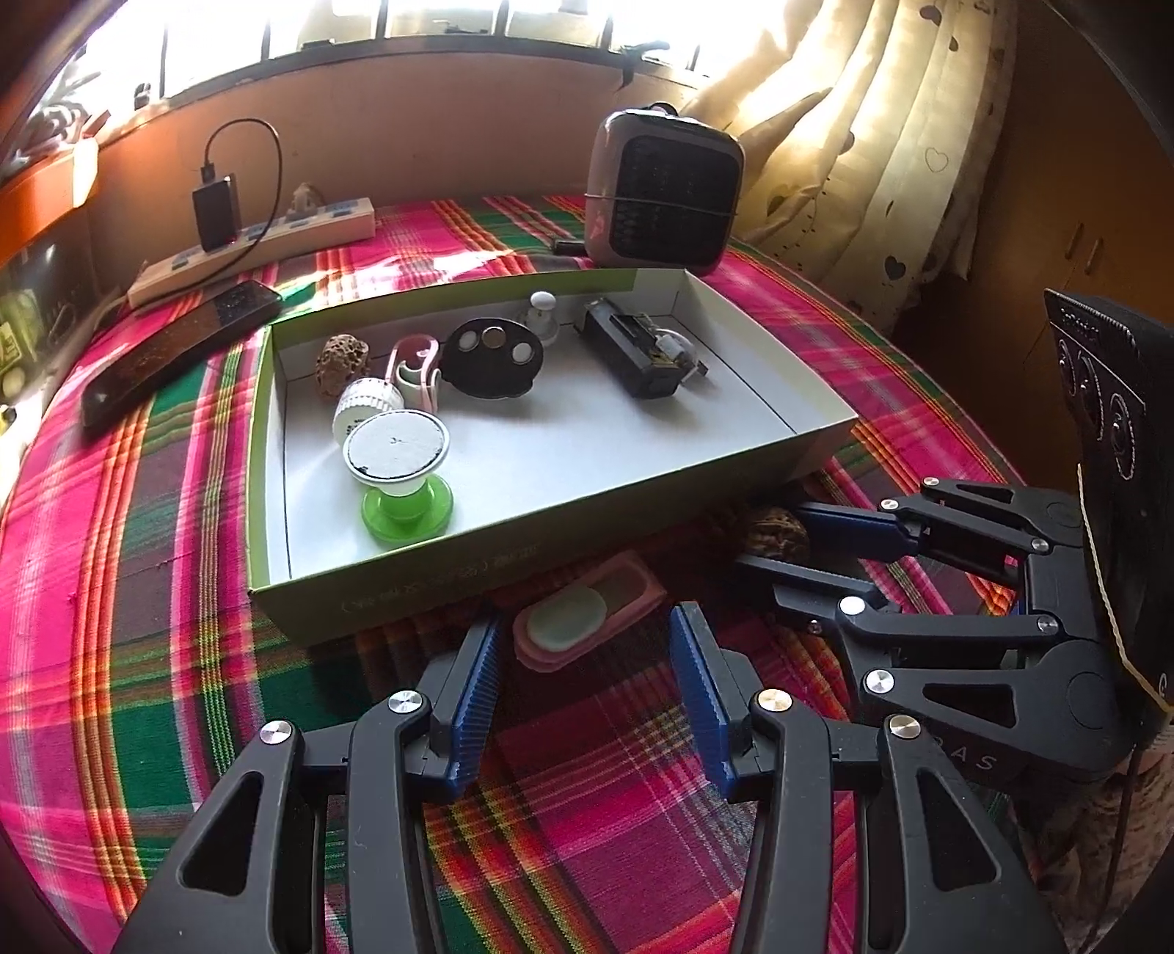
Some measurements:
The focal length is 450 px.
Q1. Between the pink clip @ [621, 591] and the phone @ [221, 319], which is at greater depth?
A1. Farther: the phone

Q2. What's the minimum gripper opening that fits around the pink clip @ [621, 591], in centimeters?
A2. Maybe 1.8 cm.

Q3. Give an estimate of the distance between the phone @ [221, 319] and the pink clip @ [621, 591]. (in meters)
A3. Best guess: 0.292 m.

